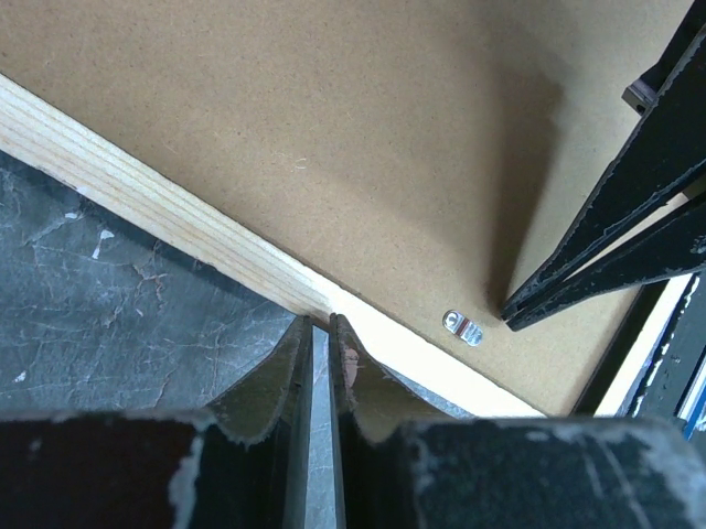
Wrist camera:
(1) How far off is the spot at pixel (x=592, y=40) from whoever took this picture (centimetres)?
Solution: About 19.3 cm
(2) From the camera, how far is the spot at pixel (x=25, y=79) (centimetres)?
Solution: About 11.0 cm
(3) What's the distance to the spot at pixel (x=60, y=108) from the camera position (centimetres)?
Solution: About 11.4 cm
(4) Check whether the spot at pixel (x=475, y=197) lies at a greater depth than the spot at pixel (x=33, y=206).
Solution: Yep
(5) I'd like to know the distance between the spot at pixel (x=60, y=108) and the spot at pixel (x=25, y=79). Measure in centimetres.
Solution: About 0.9 cm
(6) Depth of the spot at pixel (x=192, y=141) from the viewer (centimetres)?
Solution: About 13.0 cm
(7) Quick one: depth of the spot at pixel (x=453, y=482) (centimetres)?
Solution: About 3.2 cm
